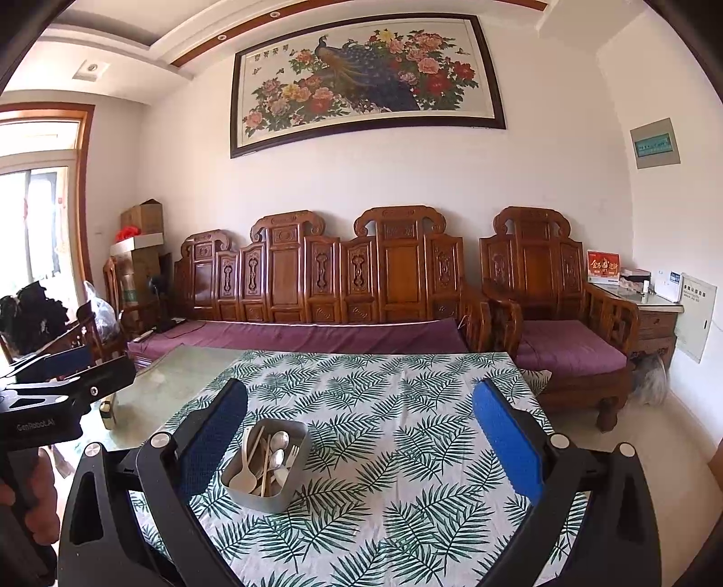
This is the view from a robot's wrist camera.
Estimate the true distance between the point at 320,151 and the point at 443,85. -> 88 centimetres
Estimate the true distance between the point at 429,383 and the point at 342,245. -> 107 centimetres
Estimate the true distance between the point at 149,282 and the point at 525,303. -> 251 centimetres
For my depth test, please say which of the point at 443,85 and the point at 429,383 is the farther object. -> The point at 443,85
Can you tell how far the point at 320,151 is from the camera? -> 152 centimetres
